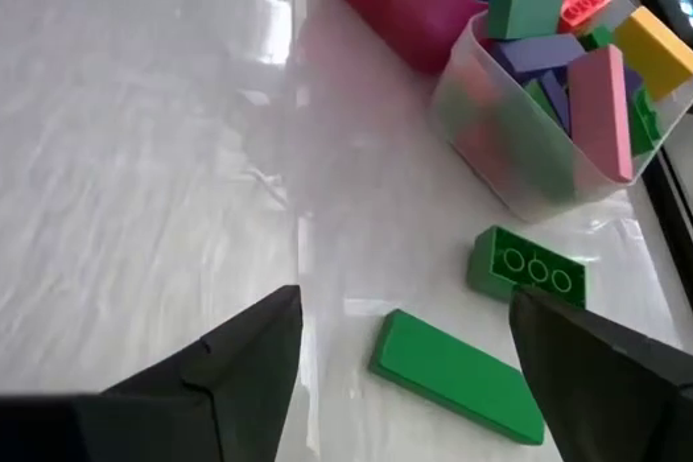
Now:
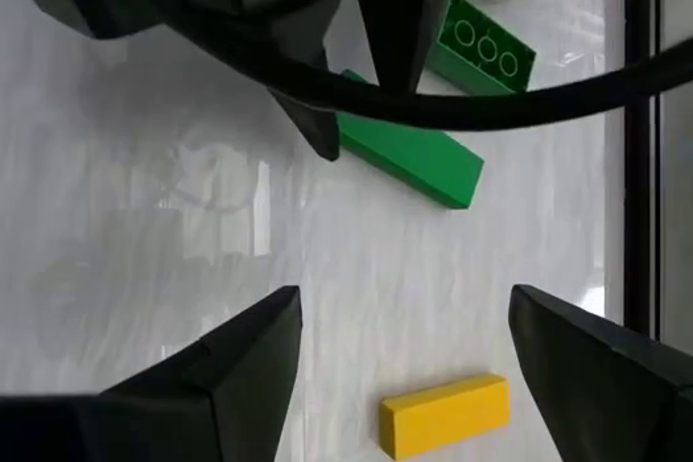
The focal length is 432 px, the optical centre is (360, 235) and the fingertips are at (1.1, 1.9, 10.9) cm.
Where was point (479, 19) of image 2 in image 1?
[523, 244]
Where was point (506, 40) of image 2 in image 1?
[553, 259]
